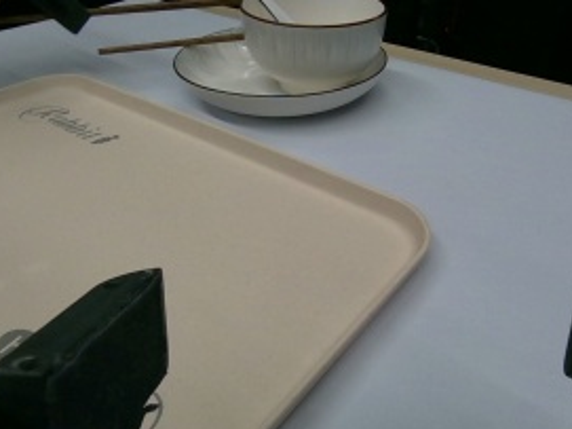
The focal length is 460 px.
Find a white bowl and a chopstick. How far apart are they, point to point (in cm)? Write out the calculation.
White bowl: at (315, 47), depth ≈ 33.2 cm
Chopstick: at (229, 36), depth ≈ 40.8 cm
Difference in the image plane ≈ 8.9 cm
Depth difference = 40.8 - 33.2 = 7.6 cm
Straight-line distance = √(difference in the image plane² + depth difference²) = √(8.9² + 7.6²) = 11.7 cm
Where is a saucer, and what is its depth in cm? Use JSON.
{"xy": [216, 68], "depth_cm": 40.5}
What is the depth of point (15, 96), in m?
0.39
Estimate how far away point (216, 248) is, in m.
0.25
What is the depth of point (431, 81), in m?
0.41
